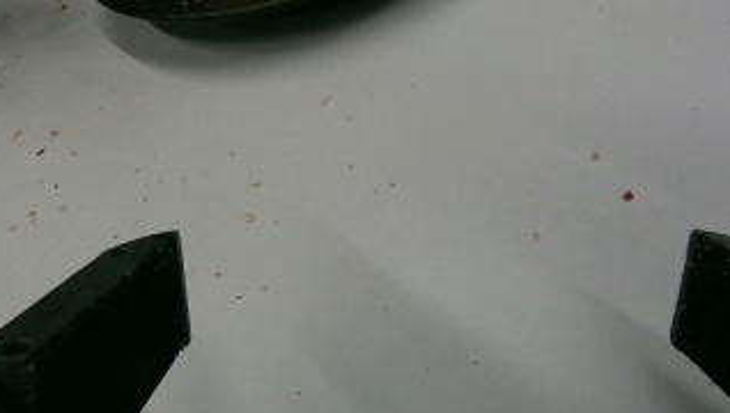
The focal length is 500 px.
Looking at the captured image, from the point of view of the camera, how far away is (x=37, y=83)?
0.753 ft

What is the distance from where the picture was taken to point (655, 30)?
160mm

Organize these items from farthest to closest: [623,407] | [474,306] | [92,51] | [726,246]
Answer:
1. [92,51]
2. [474,306]
3. [623,407]
4. [726,246]

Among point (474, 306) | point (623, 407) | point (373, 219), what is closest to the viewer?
point (623, 407)

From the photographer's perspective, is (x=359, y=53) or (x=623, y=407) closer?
(x=623, y=407)

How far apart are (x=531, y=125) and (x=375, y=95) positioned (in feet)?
0.179

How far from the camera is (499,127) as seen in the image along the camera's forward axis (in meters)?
0.152

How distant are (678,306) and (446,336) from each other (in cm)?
5.1

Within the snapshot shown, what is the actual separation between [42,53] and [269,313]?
201 mm

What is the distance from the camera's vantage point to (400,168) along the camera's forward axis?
15.1cm

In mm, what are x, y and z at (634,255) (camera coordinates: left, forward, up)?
(-65, 118, -12)

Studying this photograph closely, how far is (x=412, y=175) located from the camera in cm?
14.9

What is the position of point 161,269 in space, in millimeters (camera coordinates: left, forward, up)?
(33, 82, -10)

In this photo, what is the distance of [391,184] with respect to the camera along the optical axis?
0.149 meters

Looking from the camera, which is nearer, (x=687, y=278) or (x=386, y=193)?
(x=687, y=278)

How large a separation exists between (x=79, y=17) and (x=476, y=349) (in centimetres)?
26.1

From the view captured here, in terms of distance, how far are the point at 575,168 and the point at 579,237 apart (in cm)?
2.2

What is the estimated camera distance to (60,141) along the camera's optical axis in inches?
7.88

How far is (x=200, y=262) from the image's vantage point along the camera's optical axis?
149 mm

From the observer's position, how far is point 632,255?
0.118 metres

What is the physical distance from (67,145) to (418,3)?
14.9cm

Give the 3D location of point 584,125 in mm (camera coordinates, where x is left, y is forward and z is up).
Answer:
(-65, 145, 24)

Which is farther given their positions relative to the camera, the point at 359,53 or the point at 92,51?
the point at 92,51
